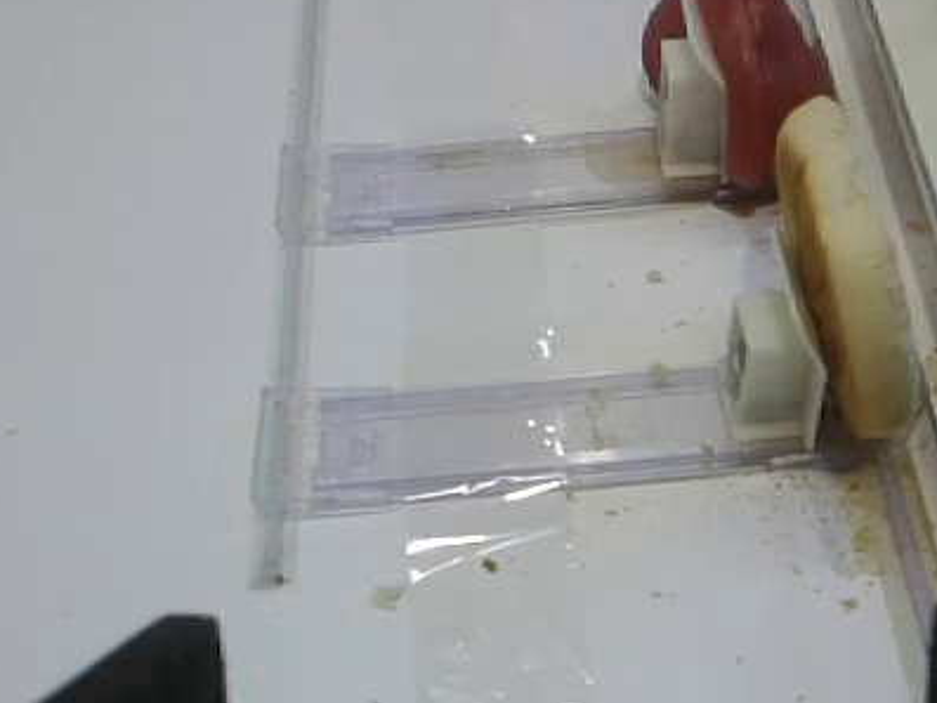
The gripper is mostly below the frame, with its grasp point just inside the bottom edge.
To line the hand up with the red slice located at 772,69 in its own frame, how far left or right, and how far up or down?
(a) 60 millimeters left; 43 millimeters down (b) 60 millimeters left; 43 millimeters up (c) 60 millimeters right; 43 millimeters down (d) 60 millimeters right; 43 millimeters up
(d)
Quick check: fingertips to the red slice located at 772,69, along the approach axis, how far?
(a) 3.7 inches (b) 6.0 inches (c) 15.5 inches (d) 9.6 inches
(d)
